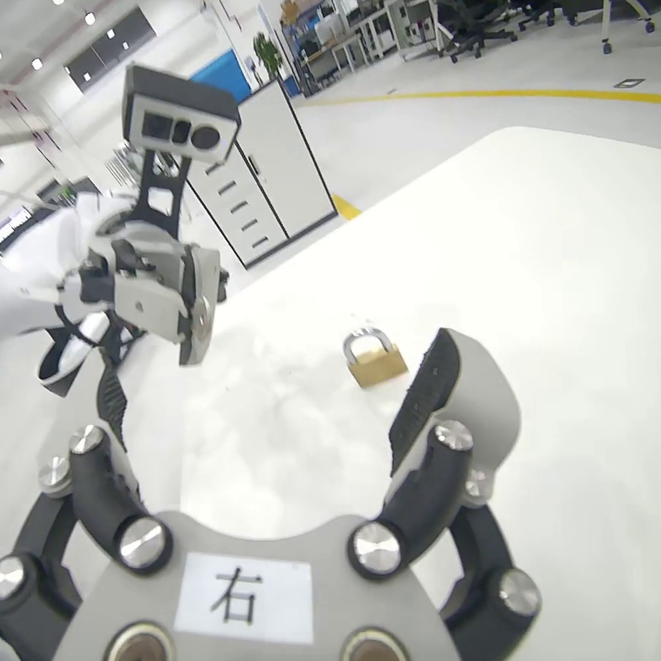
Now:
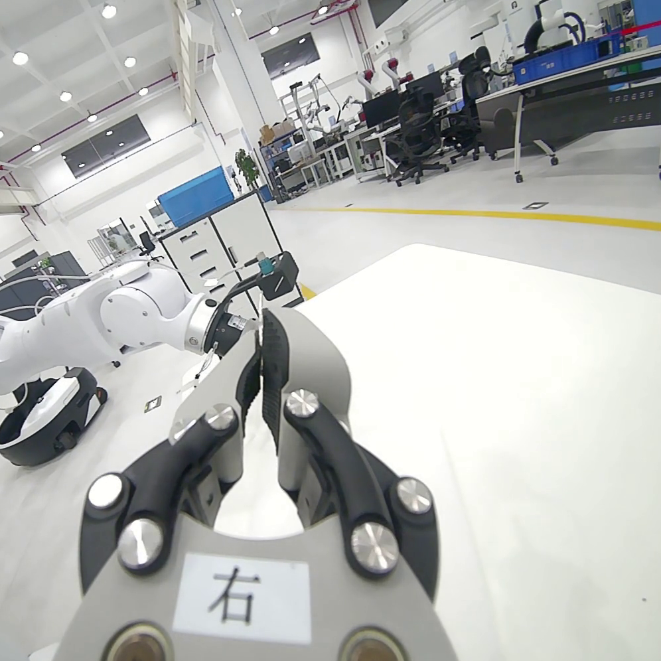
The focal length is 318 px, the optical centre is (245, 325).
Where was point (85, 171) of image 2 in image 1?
[91, 83]
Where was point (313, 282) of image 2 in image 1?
[350, 193]
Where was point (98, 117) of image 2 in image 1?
[96, 16]
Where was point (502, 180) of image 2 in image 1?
[585, 50]
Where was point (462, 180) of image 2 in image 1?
[535, 52]
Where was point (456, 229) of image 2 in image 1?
[530, 114]
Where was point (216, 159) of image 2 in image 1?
[232, 50]
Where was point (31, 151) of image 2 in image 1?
[32, 68]
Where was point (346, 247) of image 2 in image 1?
[391, 145]
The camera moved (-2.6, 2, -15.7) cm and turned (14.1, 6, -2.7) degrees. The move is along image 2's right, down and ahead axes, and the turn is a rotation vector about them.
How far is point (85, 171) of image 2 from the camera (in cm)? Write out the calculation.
Same point in image 1: (91, 83)
Lens distortion: too large to triangulate
Depth by eye ≈ 632.1 cm
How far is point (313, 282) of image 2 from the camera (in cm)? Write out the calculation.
Same point in image 1: (350, 193)
Lens distortion: small
Without the rotation = (350, 193) rotated by (-14.1, -6, 2.7) degrees = (312, 284)
Parallax in y = 284 − 282 = 2 px, too small to triangulate
Depth by eye ≈ 286.0 cm
